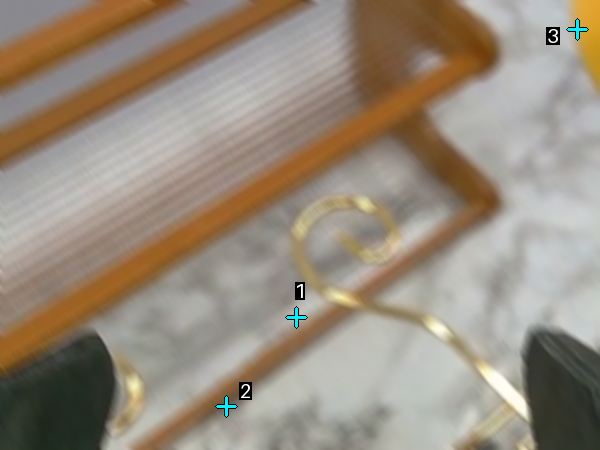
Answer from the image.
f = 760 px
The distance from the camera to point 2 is 552 millimeters.
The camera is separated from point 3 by 279 millimeters.
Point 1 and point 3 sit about 357 millimeters from each other.
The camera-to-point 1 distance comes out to 587 millimeters.
